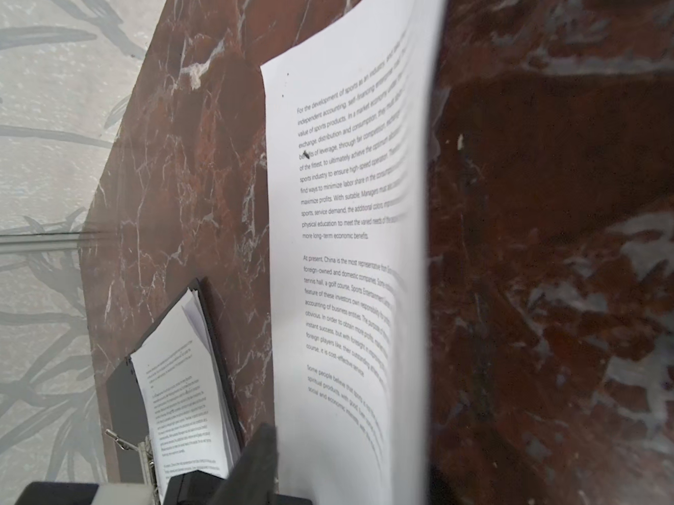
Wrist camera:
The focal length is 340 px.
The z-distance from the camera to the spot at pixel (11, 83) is 0.406 meters.
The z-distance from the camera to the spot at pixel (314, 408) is 0.215 meters.
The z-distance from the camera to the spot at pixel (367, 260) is 0.176 meters.
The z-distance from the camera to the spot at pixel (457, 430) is 0.149 meters.
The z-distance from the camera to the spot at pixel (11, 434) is 0.680 meters.
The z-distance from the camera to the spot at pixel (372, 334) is 0.178 meters.
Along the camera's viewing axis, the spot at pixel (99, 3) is 0.348 meters out.
